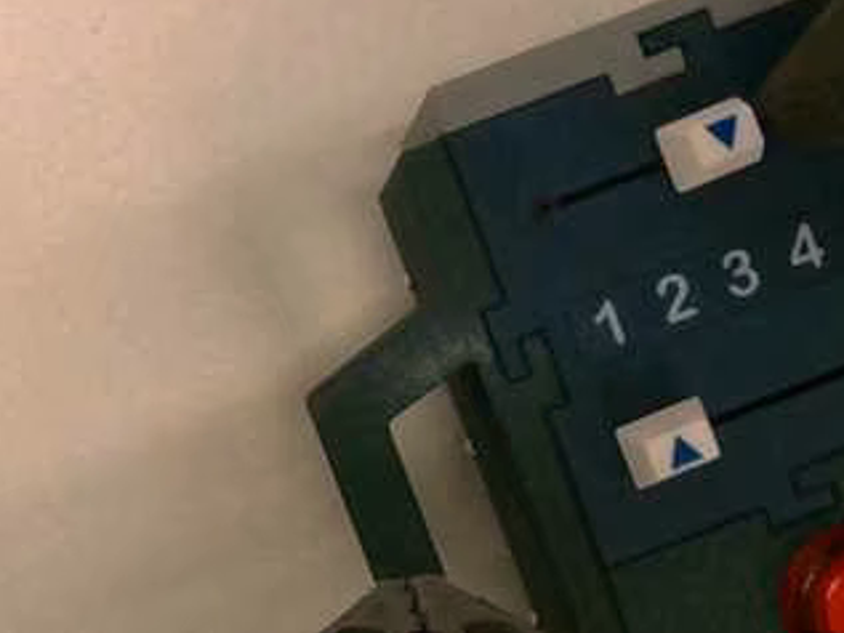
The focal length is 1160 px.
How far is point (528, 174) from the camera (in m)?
0.244
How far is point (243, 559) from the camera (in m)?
0.336
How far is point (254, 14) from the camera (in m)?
0.324
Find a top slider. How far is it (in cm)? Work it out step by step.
Pixel: (712, 139)
Edge pixels: (665, 162), (759, 125)
Span in the image = √((759 - 665)² + (162 - 125)²) = 101 px
Physical span ≈ 2.1 cm
Distance = focal length · physical span / span in the image = 1160 · 2.1 / 101 = 24.1 cm
